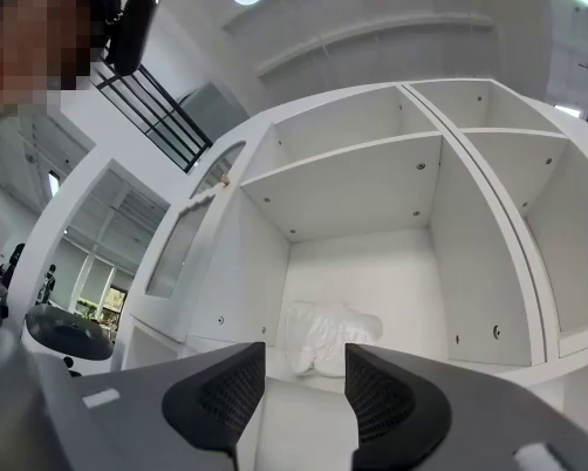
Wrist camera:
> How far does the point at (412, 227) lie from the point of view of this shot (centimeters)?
38.3 centimeters
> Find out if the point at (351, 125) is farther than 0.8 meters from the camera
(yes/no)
no
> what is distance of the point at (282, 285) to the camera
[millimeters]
465 millimeters
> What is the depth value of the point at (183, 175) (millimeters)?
1875 millimeters
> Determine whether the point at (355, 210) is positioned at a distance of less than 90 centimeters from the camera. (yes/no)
yes
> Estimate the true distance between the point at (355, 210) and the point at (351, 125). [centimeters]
31.3 centimeters
